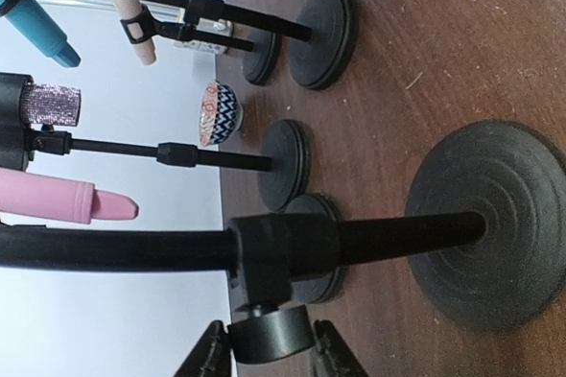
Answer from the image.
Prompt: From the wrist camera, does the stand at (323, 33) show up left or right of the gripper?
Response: right

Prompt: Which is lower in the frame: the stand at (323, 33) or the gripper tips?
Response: the gripper tips

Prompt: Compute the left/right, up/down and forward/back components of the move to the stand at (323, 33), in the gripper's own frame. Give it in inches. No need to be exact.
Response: right: 2 in, up: 3 in, forward: 10 in

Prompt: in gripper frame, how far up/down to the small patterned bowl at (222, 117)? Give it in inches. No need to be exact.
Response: down: 2 in

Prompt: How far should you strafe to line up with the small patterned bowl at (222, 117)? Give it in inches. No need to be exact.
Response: left: 3 in

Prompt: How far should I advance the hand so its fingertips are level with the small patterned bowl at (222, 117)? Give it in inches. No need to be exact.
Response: 17 in

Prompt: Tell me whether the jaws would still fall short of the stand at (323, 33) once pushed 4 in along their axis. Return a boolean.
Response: true

